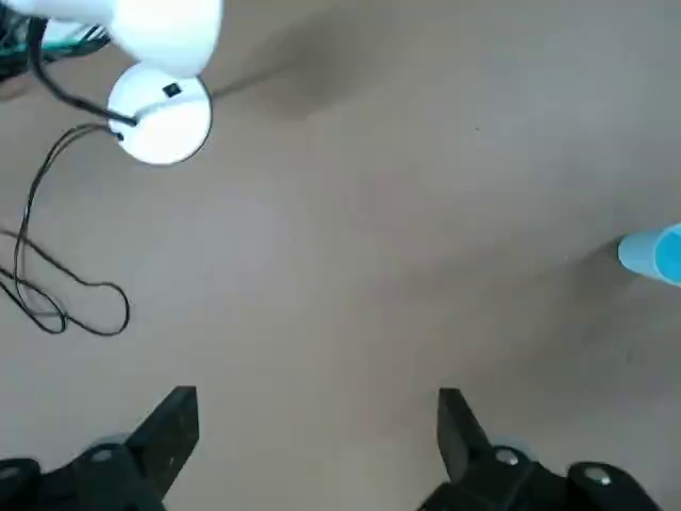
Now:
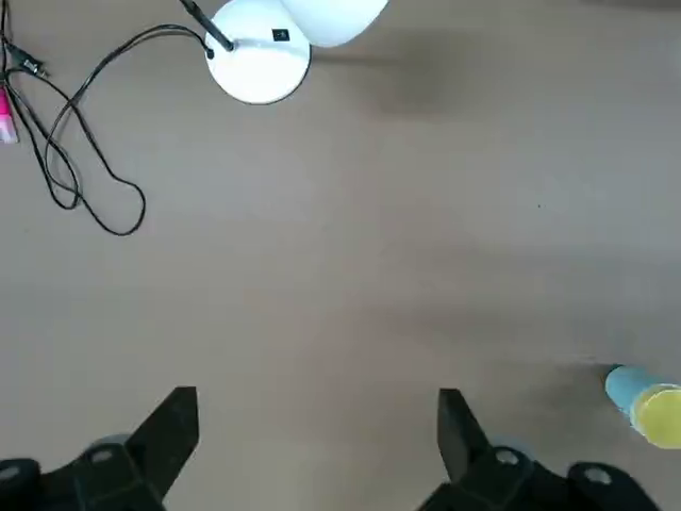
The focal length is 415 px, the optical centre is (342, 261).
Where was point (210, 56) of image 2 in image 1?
[120, 139]
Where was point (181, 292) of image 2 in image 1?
[193, 359]
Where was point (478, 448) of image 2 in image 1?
on the gripper
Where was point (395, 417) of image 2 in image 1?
[441, 383]
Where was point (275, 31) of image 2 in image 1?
[165, 89]
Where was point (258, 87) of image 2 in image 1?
[175, 145]
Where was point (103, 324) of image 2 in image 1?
[138, 421]
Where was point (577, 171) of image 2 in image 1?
[495, 81]
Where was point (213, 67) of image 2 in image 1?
[128, 147]
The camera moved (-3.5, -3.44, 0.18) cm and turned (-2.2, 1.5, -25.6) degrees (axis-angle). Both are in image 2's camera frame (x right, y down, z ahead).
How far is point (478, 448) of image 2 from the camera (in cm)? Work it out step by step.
Same point in image 1: it moves with the camera, so can't triangulate
Depth ≈ 10.5 cm
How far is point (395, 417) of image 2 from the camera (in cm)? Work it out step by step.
Same point in image 1: (441, 383)
Lens distortion: small
Without the rotation = (441, 383) rotated by (2.2, -1.5, 25.6) degrees = (371, 394)
Disparity in x = 371 - 395 = -24 px
Pixels from centre = 371 - 342 = 29 px
Depth = (focal length * move right - pixels from centre * move ahead) / disparity = (415 * (-3.5) - 29 * 0.18) / (-24) = (-1452.5 - 5.22) / (-24) = -1457.72 / (-24) = 60.7 cm
